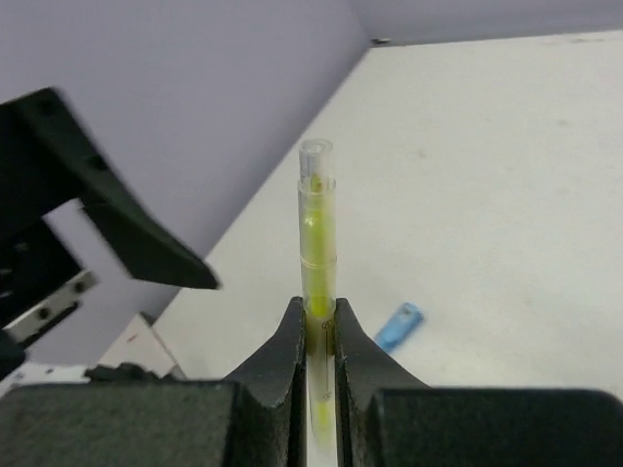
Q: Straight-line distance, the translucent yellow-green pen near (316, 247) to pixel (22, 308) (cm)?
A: 16.9 centimeters
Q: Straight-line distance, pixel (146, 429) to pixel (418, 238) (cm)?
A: 51.9 centimeters
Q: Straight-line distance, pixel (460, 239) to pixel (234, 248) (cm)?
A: 40.9 centimeters
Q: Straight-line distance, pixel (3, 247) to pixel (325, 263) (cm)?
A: 16.4 centimeters
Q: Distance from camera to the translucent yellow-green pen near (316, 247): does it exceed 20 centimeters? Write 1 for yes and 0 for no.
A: 0
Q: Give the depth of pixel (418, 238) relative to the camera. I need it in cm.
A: 53.0 centimeters
